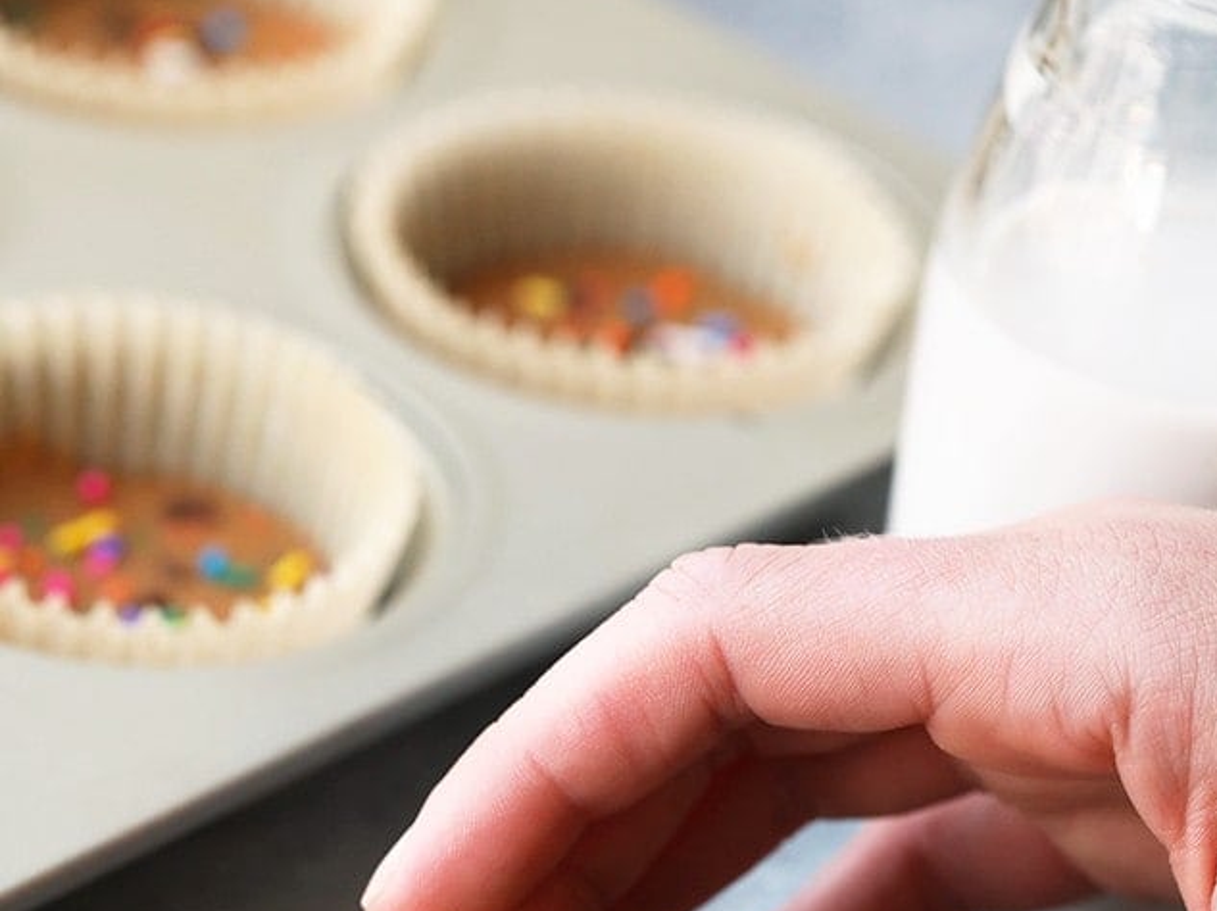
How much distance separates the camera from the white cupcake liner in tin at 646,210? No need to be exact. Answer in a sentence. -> I'd say 21 inches.
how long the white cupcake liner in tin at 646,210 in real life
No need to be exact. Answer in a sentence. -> I make the white cupcake liner in tin at 646,210 about 3 inches.
